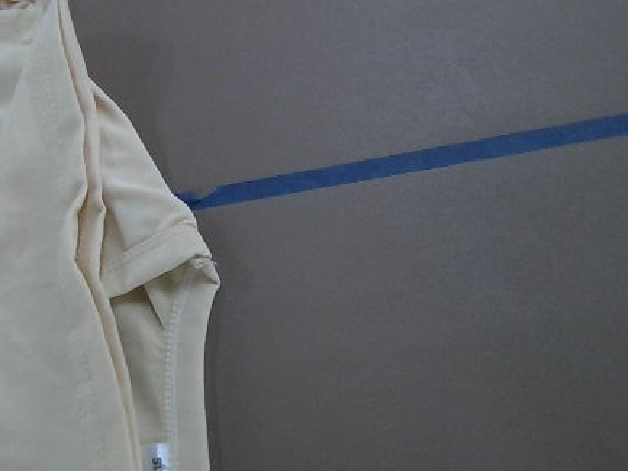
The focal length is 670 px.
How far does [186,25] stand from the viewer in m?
0.34

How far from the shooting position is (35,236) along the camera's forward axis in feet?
0.95

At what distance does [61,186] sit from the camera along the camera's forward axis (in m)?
0.30

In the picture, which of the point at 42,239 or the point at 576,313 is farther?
the point at 42,239

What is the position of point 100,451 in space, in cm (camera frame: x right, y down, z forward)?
(-8.0, 8.1, 24.4)

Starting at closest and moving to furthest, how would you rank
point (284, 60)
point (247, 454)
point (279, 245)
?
1. point (247, 454)
2. point (279, 245)
3. point (284, 60)

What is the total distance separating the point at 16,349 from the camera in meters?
0.27

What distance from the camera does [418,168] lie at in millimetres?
293

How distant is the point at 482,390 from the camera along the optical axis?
0.818 ft

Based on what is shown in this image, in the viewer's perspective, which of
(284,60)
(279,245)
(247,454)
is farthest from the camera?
(284,60)

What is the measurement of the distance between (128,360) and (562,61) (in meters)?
0.23

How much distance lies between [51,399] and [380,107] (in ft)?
0.62

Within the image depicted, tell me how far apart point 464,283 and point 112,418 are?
0.15m

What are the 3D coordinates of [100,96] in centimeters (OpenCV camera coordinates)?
(-10.0, -6.6, 31.4)

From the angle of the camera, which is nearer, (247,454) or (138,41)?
(247,454)

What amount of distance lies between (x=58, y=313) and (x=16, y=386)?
3.3 centimetres

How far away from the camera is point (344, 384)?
0.834ft

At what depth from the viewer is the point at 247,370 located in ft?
0.85

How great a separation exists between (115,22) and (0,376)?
0.626ft

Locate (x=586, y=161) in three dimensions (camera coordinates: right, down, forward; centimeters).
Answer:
(11.3, -3.0, 28.7)

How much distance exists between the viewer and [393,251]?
277mm

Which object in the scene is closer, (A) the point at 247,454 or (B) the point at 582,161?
(A) the point at 247,454

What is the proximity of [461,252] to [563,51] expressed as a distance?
0.363ft
